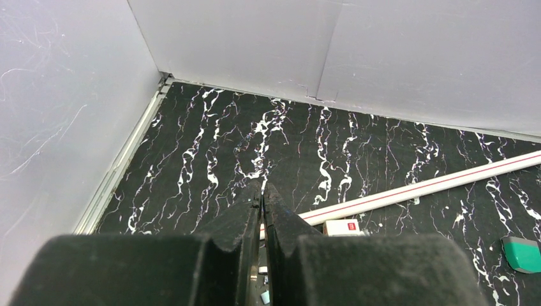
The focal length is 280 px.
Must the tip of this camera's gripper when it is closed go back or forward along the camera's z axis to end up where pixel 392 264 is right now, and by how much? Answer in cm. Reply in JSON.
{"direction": "back", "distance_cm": 11.8}

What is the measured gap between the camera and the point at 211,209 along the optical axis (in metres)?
0.507

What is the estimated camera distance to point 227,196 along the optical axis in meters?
0.520

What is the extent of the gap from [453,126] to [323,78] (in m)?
0.310

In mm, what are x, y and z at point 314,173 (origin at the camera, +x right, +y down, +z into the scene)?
(97, 35, 546)

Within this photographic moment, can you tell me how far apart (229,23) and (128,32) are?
8.37 inches

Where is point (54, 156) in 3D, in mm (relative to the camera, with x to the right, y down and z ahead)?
(-348, 1, 449)

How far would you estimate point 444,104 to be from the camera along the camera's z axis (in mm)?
577

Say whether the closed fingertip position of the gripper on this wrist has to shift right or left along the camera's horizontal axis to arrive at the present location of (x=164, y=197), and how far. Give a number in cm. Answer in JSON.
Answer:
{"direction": "left", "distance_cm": 18.8}

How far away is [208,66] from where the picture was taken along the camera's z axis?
0.633 meters

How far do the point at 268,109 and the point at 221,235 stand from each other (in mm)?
565

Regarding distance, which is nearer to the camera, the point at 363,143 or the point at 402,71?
the point at 402,71

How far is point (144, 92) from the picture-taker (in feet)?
2.159

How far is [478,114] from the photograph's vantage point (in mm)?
580

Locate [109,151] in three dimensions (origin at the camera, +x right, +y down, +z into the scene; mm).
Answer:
(-332, -10, 582)

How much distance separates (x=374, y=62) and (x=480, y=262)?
39.8 centimetres

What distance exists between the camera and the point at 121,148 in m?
0.618

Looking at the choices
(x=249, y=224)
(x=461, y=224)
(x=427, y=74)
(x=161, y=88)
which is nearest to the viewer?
(x=249, y=224)

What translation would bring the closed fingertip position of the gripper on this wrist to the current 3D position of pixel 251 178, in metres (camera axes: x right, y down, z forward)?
(-0.026, 0.027, 0.390)

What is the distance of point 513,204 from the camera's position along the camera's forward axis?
51.3 cm

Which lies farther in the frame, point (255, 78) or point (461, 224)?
point (255, 78)

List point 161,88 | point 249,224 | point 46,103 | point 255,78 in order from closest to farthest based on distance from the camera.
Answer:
point 249,224
point 46,103
point 255,78
point 161,88

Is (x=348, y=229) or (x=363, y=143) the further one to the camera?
(x=363, y=143)

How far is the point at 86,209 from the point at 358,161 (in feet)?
1.807

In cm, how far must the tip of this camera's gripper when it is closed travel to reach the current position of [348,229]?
34.7

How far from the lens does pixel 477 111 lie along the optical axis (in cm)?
57.5

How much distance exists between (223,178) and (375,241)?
516 mm
